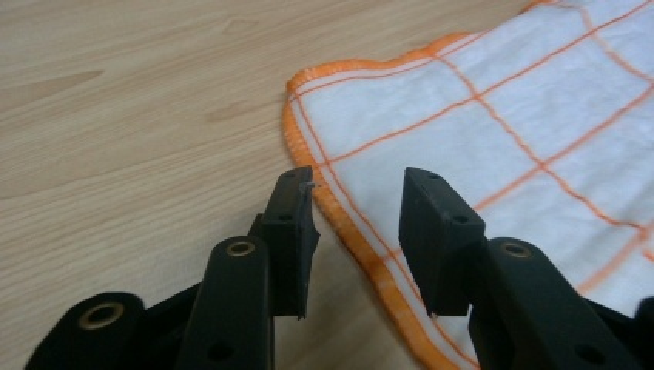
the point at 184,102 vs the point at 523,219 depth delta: 23 mm
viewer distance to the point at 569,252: 126 mm
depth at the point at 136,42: 176 mm
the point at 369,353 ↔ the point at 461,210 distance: 59 mm
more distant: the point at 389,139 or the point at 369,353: the point at 389,139
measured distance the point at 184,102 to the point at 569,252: 173 mm
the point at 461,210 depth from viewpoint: 76 mm
